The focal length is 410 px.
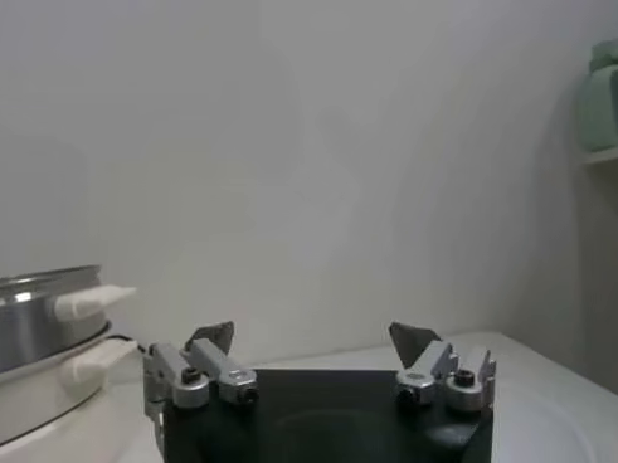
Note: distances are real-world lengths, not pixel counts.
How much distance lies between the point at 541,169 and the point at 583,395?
0.440 metres

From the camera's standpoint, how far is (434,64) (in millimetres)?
757

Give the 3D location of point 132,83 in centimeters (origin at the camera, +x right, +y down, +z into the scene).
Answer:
(-31.0, -25.9, 71.0)

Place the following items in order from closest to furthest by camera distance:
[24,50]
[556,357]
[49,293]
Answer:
[49,293], [24,50], [556,357]

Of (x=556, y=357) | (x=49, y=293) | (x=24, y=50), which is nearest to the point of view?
(x=49, y=293)

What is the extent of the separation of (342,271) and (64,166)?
523mm

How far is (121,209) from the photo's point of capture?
710mm

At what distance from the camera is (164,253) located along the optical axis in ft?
2.343

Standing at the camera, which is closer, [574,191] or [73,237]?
[73,237]

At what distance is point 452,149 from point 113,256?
0.635 metres

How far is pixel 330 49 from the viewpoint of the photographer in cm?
73.9

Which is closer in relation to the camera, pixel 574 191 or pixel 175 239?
pixel 175 239

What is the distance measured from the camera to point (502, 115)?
0.768 m

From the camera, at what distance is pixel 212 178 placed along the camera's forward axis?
71.9cm

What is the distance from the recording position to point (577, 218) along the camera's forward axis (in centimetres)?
77.8

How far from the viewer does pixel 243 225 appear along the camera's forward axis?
0.723 m

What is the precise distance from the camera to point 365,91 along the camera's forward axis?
2.442 ft

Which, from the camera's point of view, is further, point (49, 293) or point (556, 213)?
point (556, 213)

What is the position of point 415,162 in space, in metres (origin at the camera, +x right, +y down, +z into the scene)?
(0.192, -0.124, 0.751)

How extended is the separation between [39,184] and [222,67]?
1.253 ft

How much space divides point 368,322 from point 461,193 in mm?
289

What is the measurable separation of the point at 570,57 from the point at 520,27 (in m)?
0.111

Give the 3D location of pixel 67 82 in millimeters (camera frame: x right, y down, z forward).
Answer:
(-424, -261, 703)
